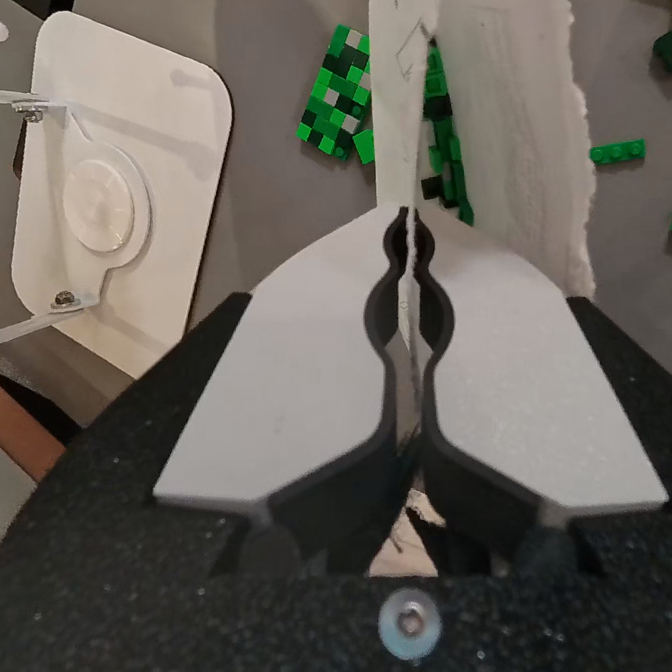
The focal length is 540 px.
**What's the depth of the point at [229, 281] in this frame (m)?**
About 0.357m

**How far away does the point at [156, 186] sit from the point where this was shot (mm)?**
About 357mm

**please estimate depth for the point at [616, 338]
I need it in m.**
About 0.083m

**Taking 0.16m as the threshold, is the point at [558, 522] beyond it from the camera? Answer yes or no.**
No

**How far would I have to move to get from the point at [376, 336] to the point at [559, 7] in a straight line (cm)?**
About 6.6cm

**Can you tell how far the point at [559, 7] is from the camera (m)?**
About 0.077m

